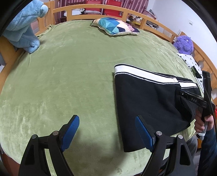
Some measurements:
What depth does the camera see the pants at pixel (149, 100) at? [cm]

21.8

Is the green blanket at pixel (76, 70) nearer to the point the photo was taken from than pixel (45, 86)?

no

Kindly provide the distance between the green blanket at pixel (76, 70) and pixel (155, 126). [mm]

300

